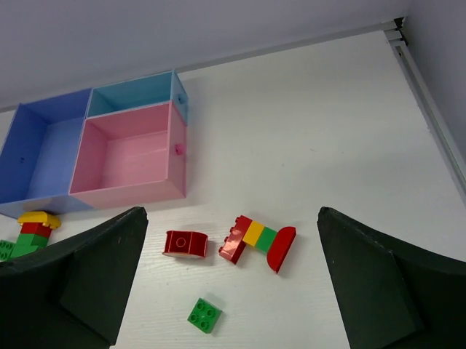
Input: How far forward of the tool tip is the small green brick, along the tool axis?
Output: 21 millimetres
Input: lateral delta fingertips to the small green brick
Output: 34 millimetres to the left
